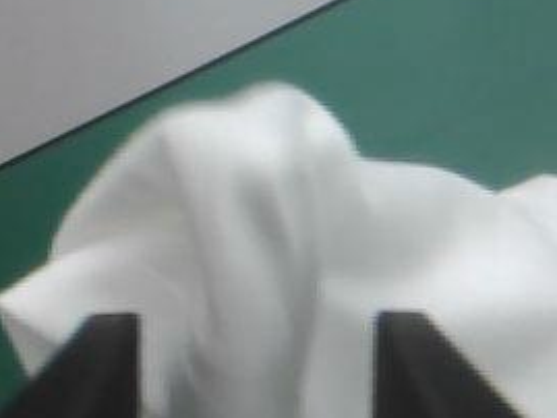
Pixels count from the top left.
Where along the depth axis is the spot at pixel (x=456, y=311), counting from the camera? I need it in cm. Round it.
20

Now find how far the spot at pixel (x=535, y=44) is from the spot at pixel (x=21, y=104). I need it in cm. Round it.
15

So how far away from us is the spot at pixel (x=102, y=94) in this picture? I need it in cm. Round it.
31

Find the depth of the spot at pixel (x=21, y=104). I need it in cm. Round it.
31

